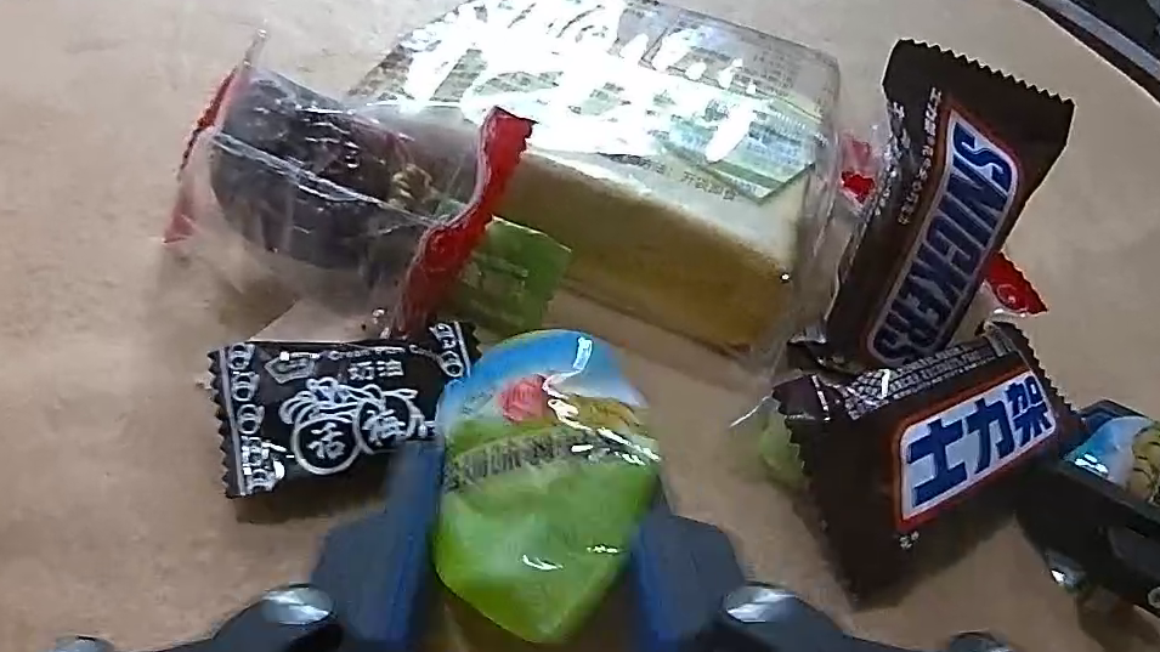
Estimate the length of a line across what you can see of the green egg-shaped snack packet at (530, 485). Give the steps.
True size ≈ 3.2 cm
Endpoints: (443, 484), (655, 488)
Size in pixels = √((655 - 443)² + (488 - 484)²) = 212 px
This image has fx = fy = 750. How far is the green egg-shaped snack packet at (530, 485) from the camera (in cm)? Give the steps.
Distance from the camera = focal length · true size / size in pixels = 750 · 3.2 / 212 = 11.3 cm
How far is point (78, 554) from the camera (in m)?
0.10
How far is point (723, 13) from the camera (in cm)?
30.9
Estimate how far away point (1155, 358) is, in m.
0.17
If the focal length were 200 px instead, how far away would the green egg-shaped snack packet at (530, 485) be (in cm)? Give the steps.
Distance from the camera = focal length · true size / size in pixels = 200 · 3.2 / 212 = 3.0 cm
